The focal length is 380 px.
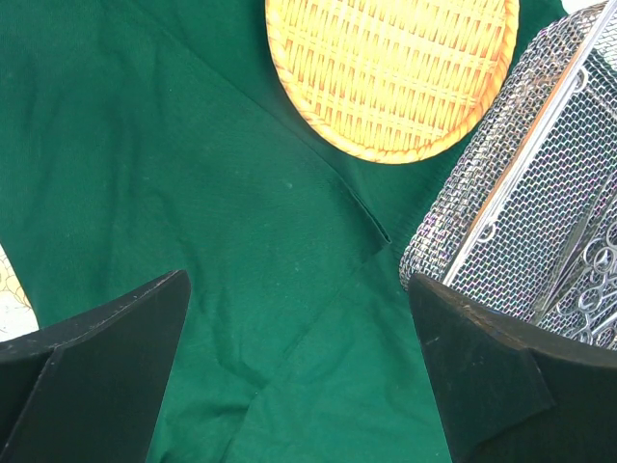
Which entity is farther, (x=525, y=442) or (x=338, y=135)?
(x=338, y=135)

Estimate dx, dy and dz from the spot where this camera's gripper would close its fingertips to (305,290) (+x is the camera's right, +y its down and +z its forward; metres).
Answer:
(0.005, 0.025, 0.142)

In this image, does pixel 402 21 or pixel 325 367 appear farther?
pixel 325 367

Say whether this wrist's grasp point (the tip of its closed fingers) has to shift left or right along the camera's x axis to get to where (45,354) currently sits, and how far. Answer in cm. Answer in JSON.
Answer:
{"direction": "left", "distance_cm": 4.6}

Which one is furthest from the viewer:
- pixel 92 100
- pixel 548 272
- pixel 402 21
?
pixel 548 272

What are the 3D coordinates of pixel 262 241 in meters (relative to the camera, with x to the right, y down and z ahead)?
(-0.027, 0.005, 0.272)

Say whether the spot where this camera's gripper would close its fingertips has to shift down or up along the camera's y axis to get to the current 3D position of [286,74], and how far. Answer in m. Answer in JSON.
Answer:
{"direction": "up", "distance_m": 0.115}

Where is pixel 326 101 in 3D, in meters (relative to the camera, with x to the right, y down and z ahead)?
(0.017, -0.087, 0.246)

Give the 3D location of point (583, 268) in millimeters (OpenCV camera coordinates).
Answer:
(275, 32, 362)

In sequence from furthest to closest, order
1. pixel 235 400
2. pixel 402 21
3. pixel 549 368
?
pixel 235 400 → pixel 402 21 → pixel 549 368

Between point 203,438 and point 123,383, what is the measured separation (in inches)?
9.41

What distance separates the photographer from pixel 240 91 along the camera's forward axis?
0.797 ft

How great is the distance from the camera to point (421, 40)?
25.8 centimetres

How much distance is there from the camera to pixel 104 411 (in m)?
0.09

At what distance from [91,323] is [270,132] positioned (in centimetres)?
19.0

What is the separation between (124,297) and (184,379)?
195mm

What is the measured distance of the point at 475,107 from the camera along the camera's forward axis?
0.27m

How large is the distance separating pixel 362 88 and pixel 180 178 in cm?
13.5

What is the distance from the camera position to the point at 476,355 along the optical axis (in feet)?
0.30

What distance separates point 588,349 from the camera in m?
0.07

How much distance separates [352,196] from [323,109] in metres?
0.07

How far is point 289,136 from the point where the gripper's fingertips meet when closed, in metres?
0.14

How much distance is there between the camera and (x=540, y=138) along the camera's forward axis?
233mm

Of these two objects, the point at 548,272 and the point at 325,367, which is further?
the point at 548,272

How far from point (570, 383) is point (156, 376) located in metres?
0.11

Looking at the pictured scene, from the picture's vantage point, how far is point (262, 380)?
30.1 cm

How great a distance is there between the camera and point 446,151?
11.58 inches
